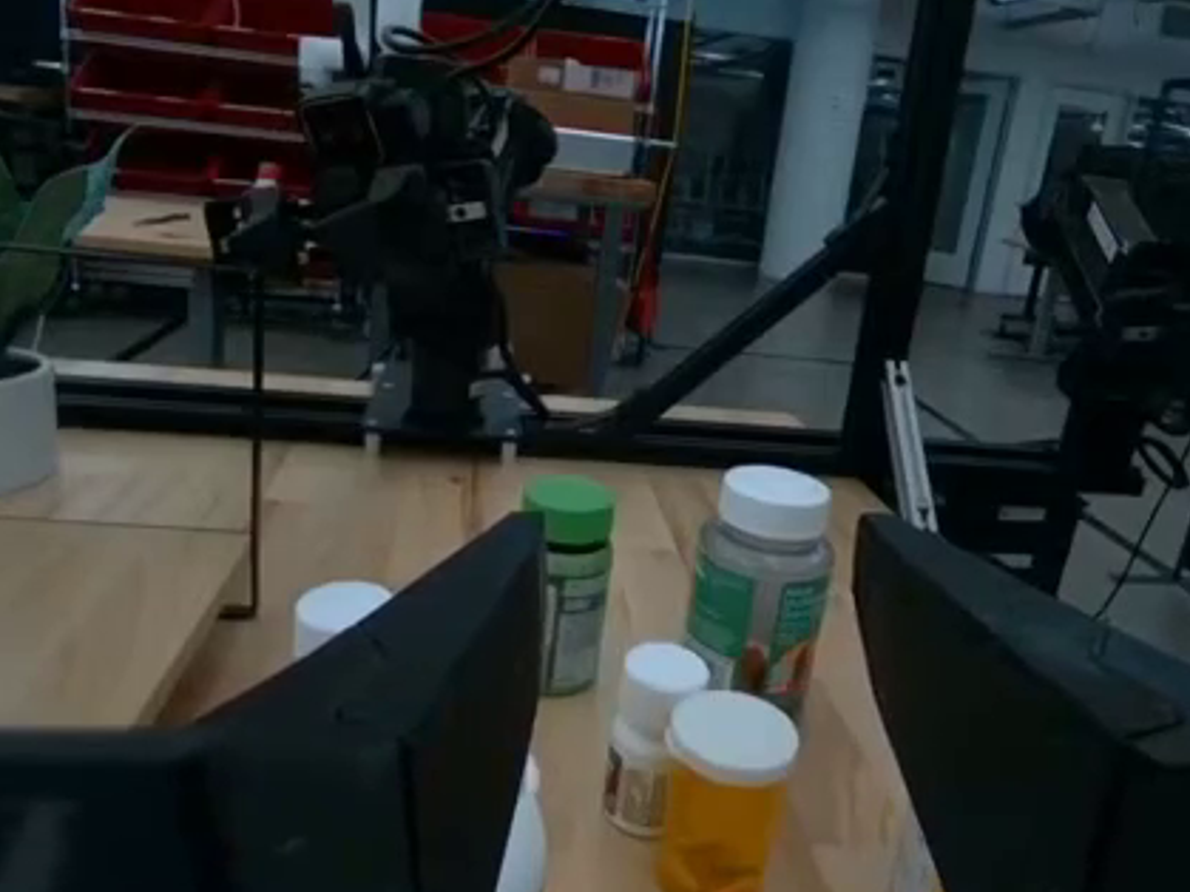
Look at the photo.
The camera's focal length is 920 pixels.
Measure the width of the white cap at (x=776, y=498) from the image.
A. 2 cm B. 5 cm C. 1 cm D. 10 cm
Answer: B. 5 cm
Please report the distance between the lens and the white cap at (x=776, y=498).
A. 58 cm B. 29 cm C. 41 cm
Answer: C. 41 cm
